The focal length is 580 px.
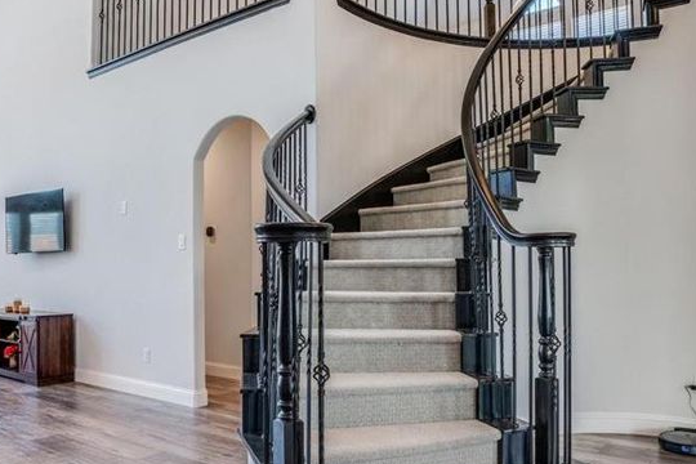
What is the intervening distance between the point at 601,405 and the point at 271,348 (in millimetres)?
2714

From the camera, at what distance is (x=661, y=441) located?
3427 millimetres

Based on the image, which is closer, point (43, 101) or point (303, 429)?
point (303, 429)

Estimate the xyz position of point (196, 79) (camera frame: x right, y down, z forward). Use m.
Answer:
(-1.24, -1.24, 4.72)

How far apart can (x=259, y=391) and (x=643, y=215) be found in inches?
108

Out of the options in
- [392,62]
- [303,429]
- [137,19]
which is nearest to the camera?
[303,429]

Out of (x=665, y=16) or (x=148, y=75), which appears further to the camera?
(x=148, y=75)

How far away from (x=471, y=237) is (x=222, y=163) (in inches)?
139

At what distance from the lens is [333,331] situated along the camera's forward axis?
9.58 feet

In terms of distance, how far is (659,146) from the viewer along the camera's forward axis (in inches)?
150

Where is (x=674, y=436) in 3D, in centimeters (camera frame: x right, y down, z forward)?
(191, 120, 343)

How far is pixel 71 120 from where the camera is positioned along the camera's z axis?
5.81 metres

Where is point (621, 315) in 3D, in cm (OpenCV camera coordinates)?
(175, 54, 379)

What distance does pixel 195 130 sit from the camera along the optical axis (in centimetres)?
468

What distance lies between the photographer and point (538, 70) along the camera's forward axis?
5.46m

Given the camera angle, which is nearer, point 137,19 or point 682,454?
point 682,454

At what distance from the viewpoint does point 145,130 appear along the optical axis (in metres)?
5.06

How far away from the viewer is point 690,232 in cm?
369

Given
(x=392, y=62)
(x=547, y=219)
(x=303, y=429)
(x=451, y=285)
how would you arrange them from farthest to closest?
(x=392, y=62) → (x=547, y=219) → (x=451, y=285) → (x=303, y=429)

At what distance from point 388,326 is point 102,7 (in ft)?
15.4

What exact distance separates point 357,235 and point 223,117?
5.27ft

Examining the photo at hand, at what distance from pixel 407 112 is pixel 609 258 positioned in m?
1.83

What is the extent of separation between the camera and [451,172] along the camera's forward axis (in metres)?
4.42
